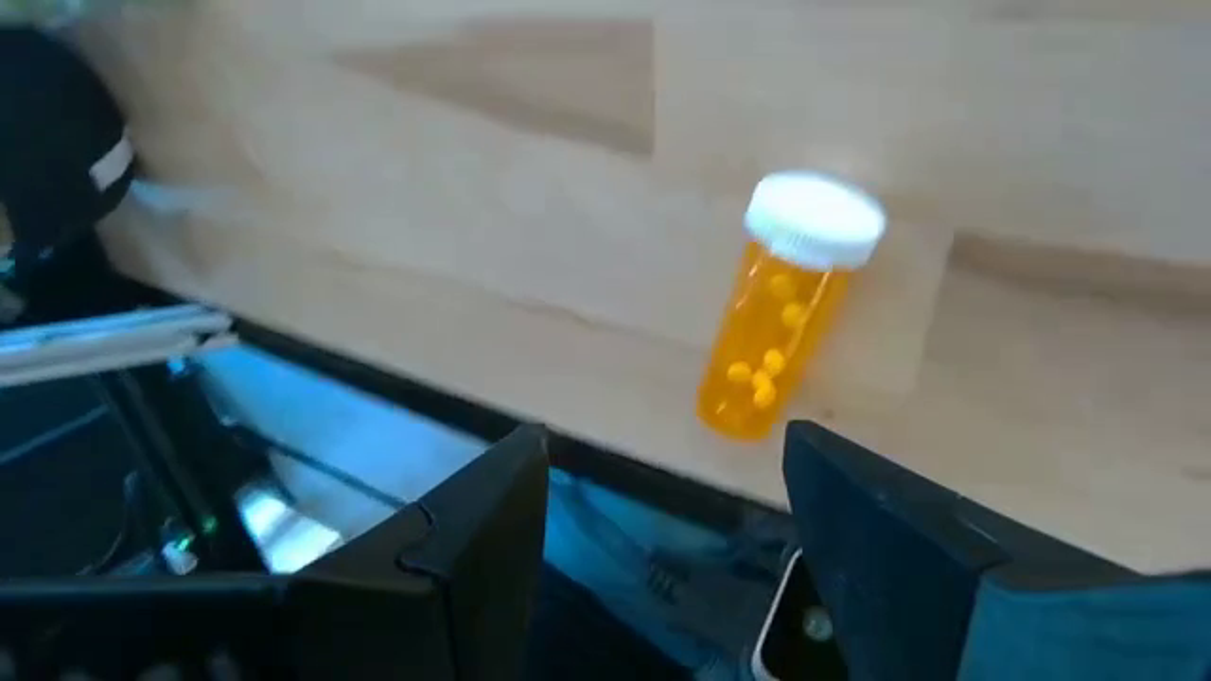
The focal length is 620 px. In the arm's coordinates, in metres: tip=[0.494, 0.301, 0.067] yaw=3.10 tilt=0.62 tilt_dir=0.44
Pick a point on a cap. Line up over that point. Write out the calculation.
Cap: at (65, 144)
Where the gripper would land: (773, 319)
Gap right in the picture ≈ -0.285 m
Gap up in the picture ≈ -0.001 m
Picture right, in the arm's axes = (cos(yaw), sin(yaw)) = (cos(3.10), sin(3.10)) = (-0.999, 0.042)
Picture up, in the arm's axes = (-sin(yaw), cos(yaw)) = (-0.042, -0.999)
Move = gap right × picture right + gap up × picture up = -0.285 × (-0.999, 0.042) + (-0.001) × (-0.042, -0.999) = (0.285, -0.011) m
New position = tip + move = (0.494, 0.301) + (0.285, -0.011) = (0.779, 0.290) m
Distance to move = √(0.285² + (-0.011)²) = 0.285 m
Lined up before the move (within 0.02 m)? 0.285 ≥ 0.02, so no
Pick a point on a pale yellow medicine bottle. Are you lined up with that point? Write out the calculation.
Pale yellow medicine bottle: at (814, 218)
Where the gripper would land: (773, 319)
Gap right in the picture ≈ 0.005 m
Gap up in the picture ≈ 0.028 m
Picture right, in the arm's axes = (cos(yaw), sin(yaw)) = (cos(3.10), sin(3.10)) = (-0.999, 0.042)
Picture up, in the arm's axes = (-sin(yaw), cos(yaw)) = (-0.042, -0.999)
Move = gap right × picture right + gap up × picture up = 0.005 × (-0.999, 0.042) + 0.028 × (-0.042, -0.999) = (-0.006, -0.028) m
New position = tip + move = (0.494, 0.301) + (-0.006, -0.028) = (0.488, 0.273) m
Distance to move = √((-0.006)² + (-0.028)²) = 0.029 m
Lined up (within 0.02 m)? 0.029 ≥ 0.02, so no
